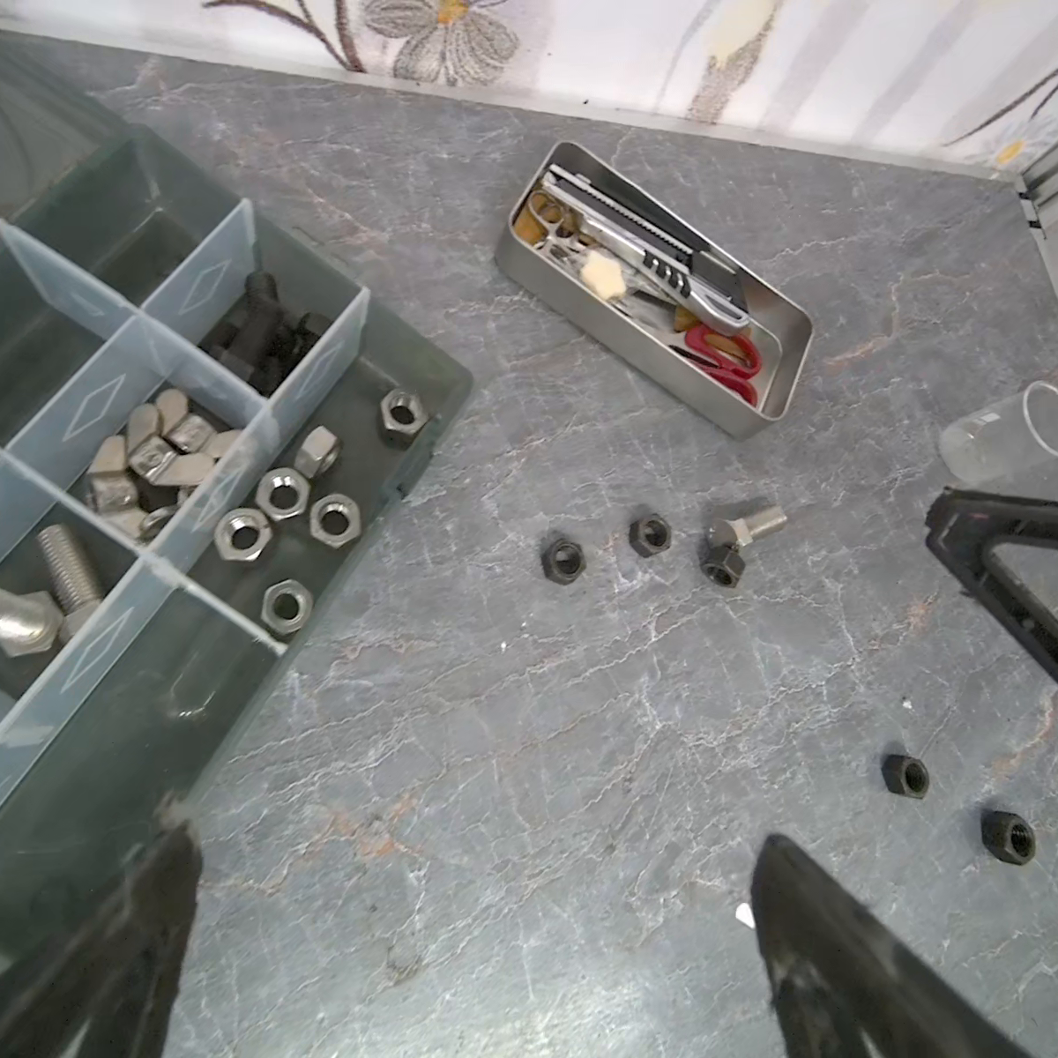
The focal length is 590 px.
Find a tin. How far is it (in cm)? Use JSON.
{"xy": [793, 356], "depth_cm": 38.3}
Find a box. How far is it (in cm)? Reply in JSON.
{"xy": [157, 733], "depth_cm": 25.8}
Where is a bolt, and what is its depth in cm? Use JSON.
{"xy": [750, 523], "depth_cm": 34.7}
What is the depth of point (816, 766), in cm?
33.9
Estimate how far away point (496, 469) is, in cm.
33.2
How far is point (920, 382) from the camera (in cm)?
43.9
